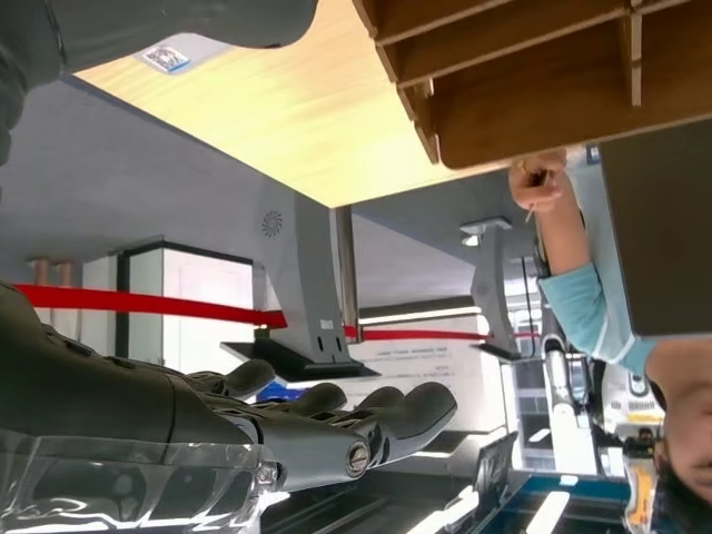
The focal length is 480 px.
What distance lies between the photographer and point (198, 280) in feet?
12.393

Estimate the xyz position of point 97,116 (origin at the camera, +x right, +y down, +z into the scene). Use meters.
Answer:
(-1.019, -0.594, 1.818)

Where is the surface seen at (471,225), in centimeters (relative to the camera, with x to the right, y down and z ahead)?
(87.0, -31.7, 372.7)

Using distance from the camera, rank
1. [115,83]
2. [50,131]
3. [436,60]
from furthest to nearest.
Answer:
1. [50,131]
2. [115,83]
3. [436,60]

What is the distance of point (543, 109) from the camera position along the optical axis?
25.4cm

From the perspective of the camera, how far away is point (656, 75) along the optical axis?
0.235 m

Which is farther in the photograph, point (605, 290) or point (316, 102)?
point (605, 290)

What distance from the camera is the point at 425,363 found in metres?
7.495

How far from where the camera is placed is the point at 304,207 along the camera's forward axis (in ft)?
5.384

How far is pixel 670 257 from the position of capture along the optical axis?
0.930ft

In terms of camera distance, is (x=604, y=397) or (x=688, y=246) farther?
(x=604, y=397)

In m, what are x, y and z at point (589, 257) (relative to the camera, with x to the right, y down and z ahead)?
(0.407, -0.016, 0.867)

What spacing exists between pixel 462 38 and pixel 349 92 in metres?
0.218

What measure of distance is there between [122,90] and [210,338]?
3.602m

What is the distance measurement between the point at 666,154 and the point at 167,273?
3631 mm

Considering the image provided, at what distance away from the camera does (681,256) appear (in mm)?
281

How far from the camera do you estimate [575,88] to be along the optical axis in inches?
9.83

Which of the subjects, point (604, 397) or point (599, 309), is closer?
point (599, 309)

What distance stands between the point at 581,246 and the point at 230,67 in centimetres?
69.3

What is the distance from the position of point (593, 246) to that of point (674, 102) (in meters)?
0.718

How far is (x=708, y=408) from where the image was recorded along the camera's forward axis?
2.380ft

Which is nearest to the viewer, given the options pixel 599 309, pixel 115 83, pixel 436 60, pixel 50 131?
pixel 436 60

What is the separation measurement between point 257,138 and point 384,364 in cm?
763.7
